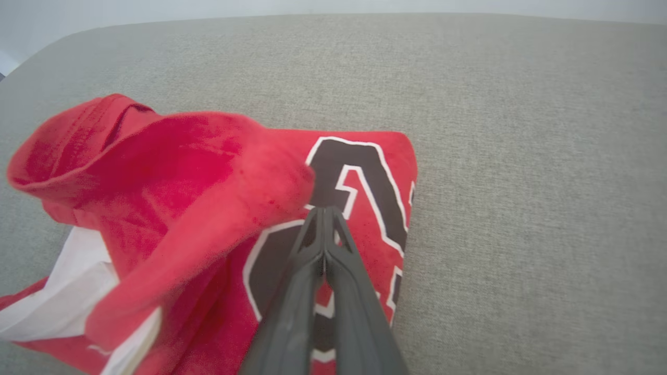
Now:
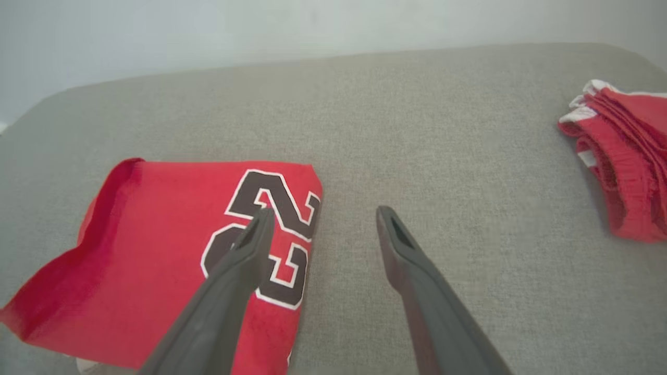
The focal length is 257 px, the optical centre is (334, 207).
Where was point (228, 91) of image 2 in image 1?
[271, 36]
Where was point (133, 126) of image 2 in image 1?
[146, 68]
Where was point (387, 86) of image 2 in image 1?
[489, 47]
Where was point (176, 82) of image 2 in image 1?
[206, 22]
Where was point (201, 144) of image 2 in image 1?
[231, 96]
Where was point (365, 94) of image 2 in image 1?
[459, 53]
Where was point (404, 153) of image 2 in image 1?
[528, 137]
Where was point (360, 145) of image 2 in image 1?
[460, 119]
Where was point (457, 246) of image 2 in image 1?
[622, 292]
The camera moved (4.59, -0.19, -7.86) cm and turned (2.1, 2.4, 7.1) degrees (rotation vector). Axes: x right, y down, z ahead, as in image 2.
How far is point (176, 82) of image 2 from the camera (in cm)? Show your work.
In image 1: (206, 22)
Lens distortion: small
Without the rotation = (206, 22) rotated by (-2.1, -2.4, -7.1) degrees = (174, 49)
Disparity in y = 49 − 82 = -33 px
Pixels from centre = 49 − 207 = -158 px
Depth = (focal length × move down − pixels from centre × move ahead) ÷ disparity = (257 × (-0.19) − (-158) × (-7.86)) ÷ (-33) = (-48.83 − 1241.88) ÷ (-33) = -1290.71 ÷ (-33) = 39.1 cm
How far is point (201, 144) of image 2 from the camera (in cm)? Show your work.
In image 1: (231, 96)
Lens distortion: small
Without the rotation = (231, 96) rotated by (-2.1, -2.4, -7.1) degrees = (207, 119)
Disparity in y = 119 − 144 = -25 px
Pixels from centre = 119 − 207 = -88 px
Depth = (focal length × move down − pixels from centre × move ahead) ÷ disparity = (257 × (-0.19) − (-88) × (-7.86)) ÷ (-25) = (-48.83 − 691.68) ÷ (-25) = -740.51 ÷ (-25) = 29.6 cm
